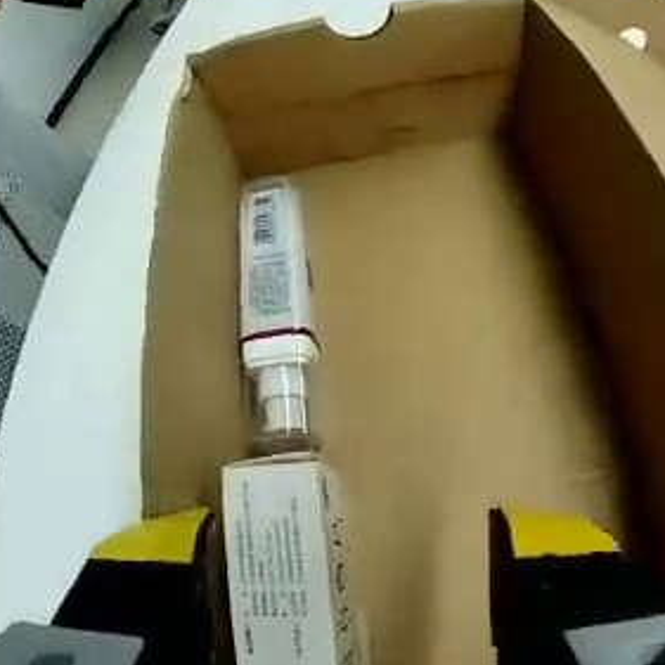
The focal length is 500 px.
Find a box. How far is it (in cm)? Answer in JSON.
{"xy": [602, 294], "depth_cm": 18.0}
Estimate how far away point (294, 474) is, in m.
0.13
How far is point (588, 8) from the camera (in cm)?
18.4
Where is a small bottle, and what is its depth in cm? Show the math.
Pixel: (282, 351)
Edges: (243, 319), (311, 311)
Span in pixels = sqrt((311 - 243)^2 + (319 - 311)^2) = 68 px
Physical span: about 2.6 cm
Depth = focal length * physical span / span in pixels = 500 * 2.6 / 68 = 19.1 cm
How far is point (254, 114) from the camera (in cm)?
21.5
